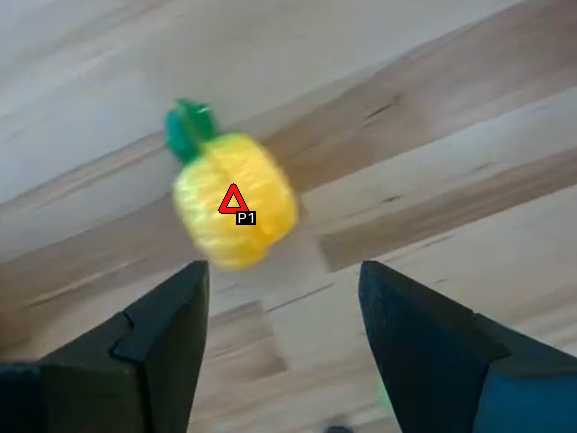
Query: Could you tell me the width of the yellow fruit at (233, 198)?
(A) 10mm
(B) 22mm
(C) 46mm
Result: C
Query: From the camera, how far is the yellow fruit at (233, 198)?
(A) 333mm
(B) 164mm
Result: B
